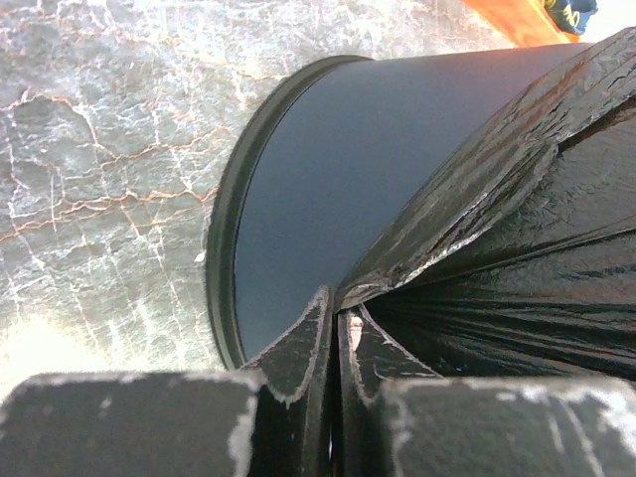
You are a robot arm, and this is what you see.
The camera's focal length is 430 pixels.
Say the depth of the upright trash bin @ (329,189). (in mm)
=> 164 millimetres.
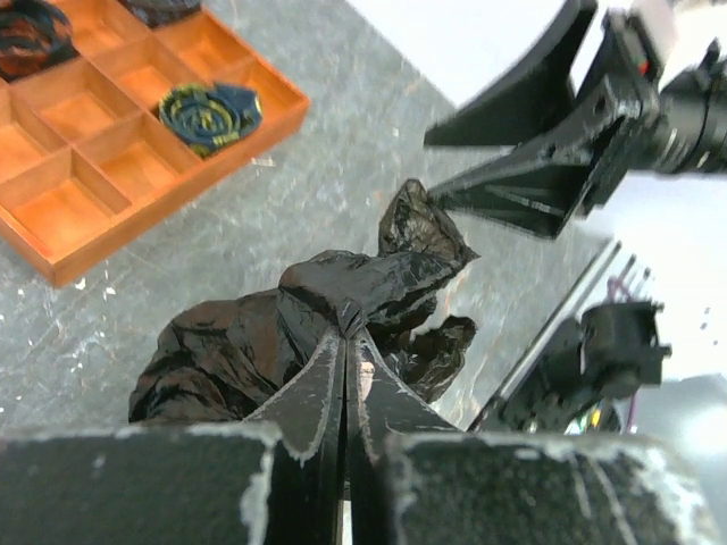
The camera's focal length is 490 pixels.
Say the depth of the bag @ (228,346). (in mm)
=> 212 millimetres.
